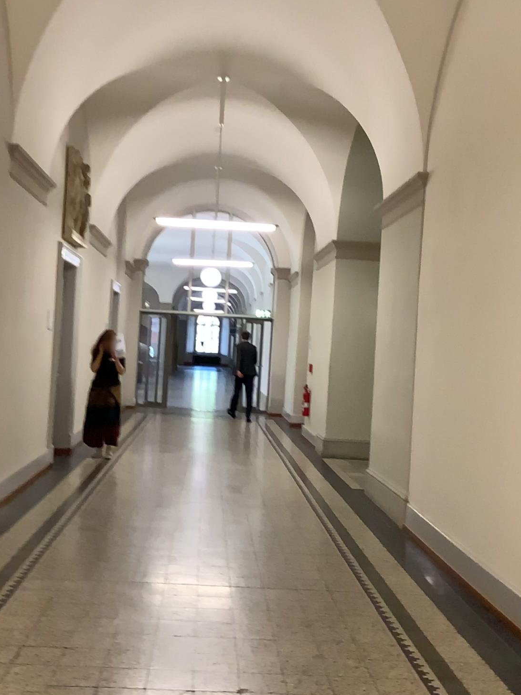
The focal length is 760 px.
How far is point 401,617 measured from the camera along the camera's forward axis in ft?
13.8

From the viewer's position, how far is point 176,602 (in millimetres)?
4230

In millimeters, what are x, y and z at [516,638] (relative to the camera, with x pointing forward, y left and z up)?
(4074, -1354, -1537)

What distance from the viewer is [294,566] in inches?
197

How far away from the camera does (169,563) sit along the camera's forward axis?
4.93 meters

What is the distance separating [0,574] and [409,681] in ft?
8.02

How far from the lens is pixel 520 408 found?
171 inches

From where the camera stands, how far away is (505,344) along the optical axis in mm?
4639

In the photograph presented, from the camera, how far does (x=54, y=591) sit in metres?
4.27

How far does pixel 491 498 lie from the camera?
4669mm

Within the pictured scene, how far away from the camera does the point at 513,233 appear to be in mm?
4569

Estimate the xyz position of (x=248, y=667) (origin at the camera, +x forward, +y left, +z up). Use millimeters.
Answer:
(3470, 56, -1445)

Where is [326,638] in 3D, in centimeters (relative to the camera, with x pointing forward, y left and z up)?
(387, -33, -146)
